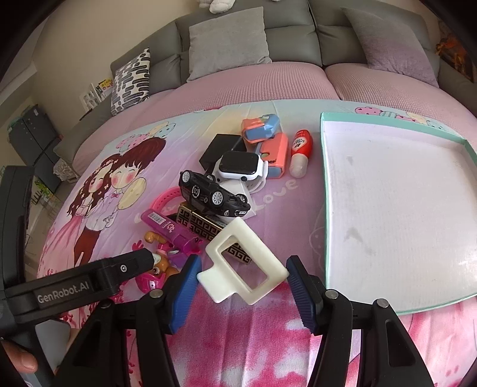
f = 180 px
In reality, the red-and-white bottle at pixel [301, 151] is 23 mm wide.
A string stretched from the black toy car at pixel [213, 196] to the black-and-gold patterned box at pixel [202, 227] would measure 34 mm.
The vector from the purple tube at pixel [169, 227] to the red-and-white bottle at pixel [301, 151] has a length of 159 mm.
